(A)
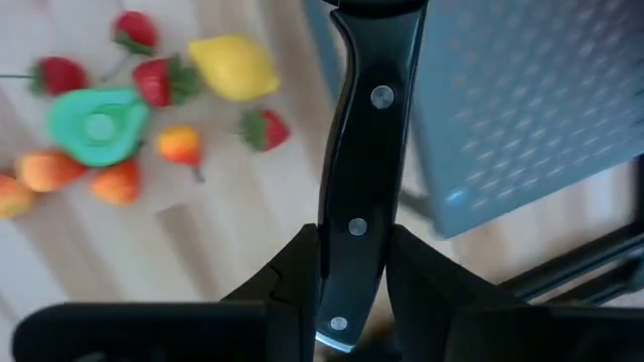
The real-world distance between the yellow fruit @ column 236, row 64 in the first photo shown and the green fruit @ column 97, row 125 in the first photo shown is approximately 101 mm.
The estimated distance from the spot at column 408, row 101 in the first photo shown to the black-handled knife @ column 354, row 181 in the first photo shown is 25 mm.
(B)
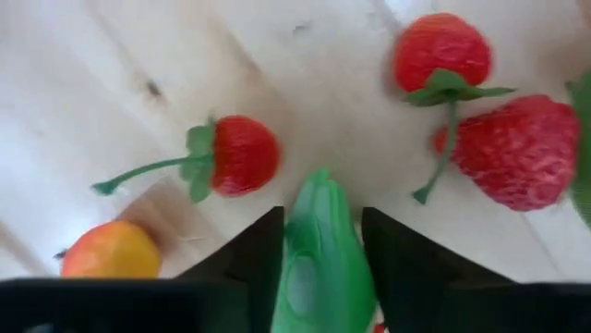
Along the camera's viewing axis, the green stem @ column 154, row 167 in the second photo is 111 mm out.
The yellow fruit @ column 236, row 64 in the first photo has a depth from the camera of 218 mm.
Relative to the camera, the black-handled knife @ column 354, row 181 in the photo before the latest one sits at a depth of 88 mm.
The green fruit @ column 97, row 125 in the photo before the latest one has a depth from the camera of 215 mm.
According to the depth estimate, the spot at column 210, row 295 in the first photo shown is 287 mm from the camera.
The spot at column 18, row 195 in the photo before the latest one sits 218 mm from the camera.
